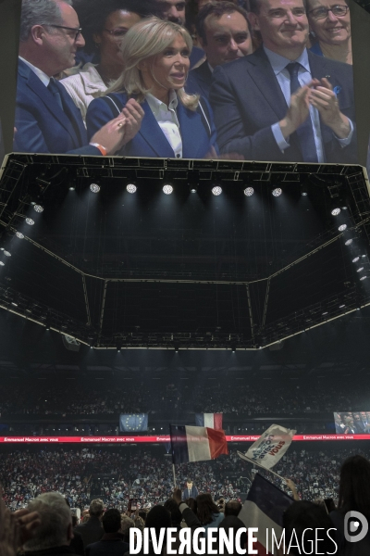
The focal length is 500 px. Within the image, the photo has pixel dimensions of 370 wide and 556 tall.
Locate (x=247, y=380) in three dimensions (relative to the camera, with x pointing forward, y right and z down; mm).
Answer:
(31234, 3902, 6388)

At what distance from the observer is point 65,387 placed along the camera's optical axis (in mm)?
29547

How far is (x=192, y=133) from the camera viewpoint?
11195mm

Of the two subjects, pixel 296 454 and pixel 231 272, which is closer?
pixel 231 272

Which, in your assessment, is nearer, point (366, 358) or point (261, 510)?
point (261, 510)

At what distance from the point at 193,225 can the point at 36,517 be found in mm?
15984

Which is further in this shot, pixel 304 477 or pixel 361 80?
pixel 304 477

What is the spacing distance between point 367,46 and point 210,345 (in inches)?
563

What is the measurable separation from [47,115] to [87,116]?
843 mm

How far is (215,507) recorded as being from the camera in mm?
3871

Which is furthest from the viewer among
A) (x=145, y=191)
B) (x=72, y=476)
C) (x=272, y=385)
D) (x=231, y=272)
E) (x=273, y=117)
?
(x=272, y=385)

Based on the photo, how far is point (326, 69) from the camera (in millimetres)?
11492

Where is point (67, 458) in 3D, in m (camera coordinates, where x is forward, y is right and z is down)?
(26.95, -6.31, 9.70)

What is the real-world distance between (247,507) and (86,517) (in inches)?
140

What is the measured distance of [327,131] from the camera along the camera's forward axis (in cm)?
1118

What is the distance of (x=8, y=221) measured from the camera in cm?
1539

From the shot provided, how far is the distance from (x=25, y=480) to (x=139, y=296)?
11.1 m

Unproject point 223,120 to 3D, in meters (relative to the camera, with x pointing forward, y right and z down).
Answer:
(11.24, 0.86, -3.53)

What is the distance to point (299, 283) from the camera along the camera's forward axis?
20391 millimetres

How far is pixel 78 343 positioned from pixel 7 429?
22.2 feet

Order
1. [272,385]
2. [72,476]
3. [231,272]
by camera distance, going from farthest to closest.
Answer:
[272,385]
[72,476]
[231,272]

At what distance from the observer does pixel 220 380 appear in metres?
31.1

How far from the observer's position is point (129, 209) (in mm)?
16609
